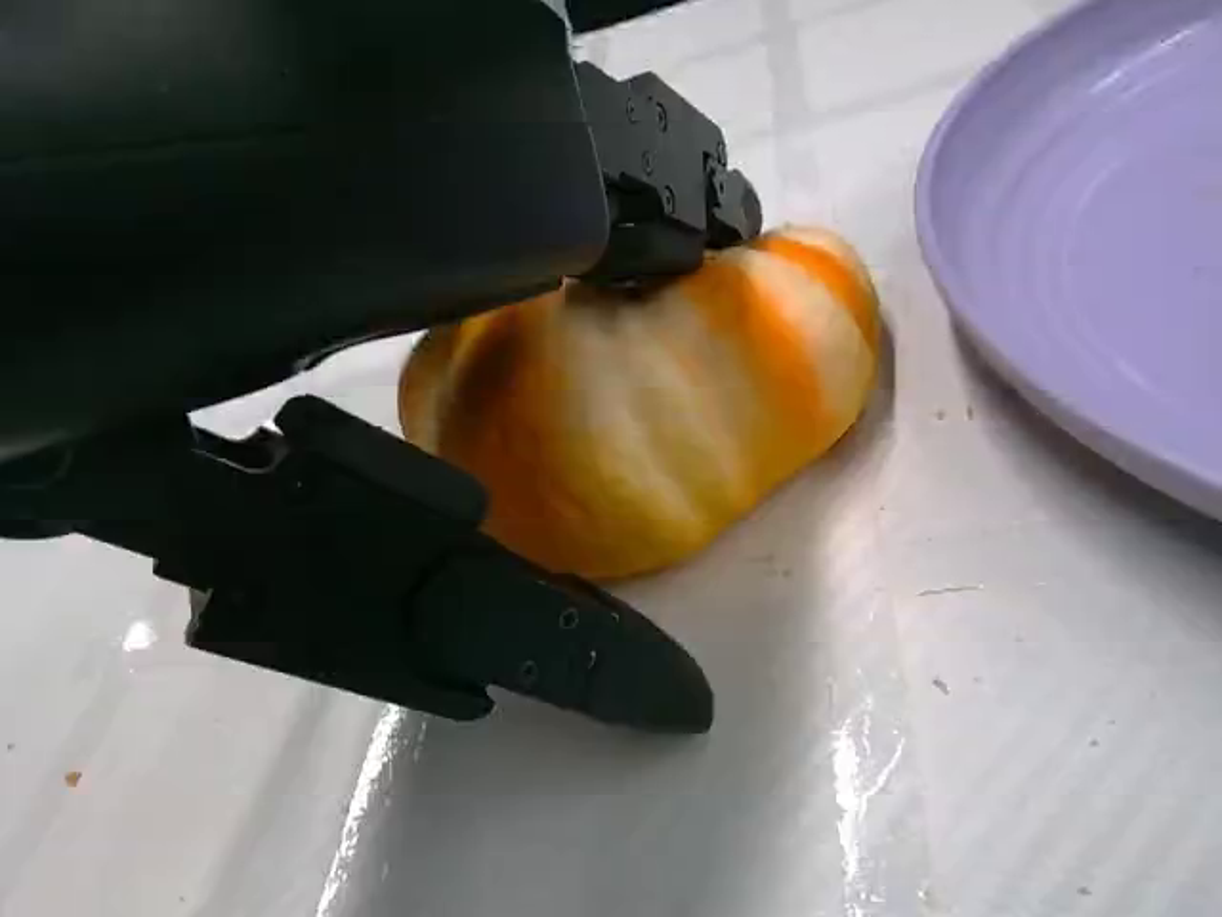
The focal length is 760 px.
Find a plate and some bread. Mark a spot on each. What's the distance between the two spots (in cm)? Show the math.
Plate: at (1089, 249), depth ≈ 16.1 cm
Bread: at (650, 411), depth ≈ 13.6 cm
Difference across the image ≈ 10.3 cm
Depth difference = 16.1 - 13.6 = 2.5 cm
Straight-line distance = sqrt(difference across the image^2 + depth difference^2) = sqrt(10.3^2 + 2.5^2) = 10.6 cm
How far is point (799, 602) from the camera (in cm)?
13.8
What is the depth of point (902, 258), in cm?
19.3
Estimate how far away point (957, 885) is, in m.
0.101
